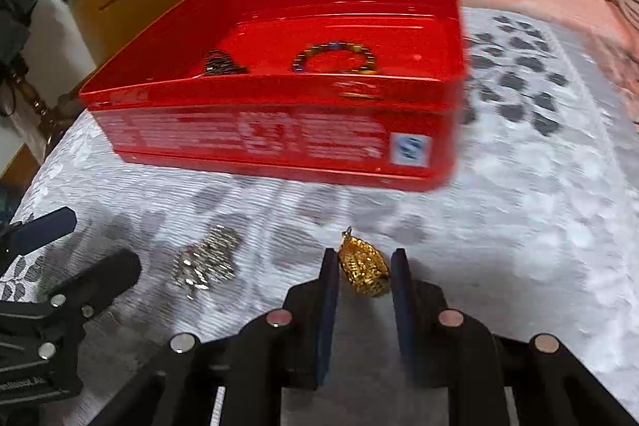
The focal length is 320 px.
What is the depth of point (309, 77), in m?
0.116
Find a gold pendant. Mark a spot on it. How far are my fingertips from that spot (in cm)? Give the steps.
Where the fingertips would meet: pixel (367, 269), depth ≈ 12.9 cm
Gold pendant: pixel (363, 269), depth ≈ 12.2 cm
Forward = object depth - fingertip depth = 12.2 - 12.9 = -0.7 cm
Right of the fingertips ≈ -0.1 cm
Down from the fingertips ≈ -0.2 cm
Straight-line distance = √(forward² + right² + down²) = √((-0.7)² + (-0.1)² + (-0.2)²) = 0.7 cm
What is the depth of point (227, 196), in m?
0.168
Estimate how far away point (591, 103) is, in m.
0.200
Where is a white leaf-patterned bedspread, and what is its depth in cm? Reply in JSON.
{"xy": [544, 216], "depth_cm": 14.5}
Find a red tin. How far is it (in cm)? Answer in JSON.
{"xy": [281, 140], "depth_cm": 14.7}
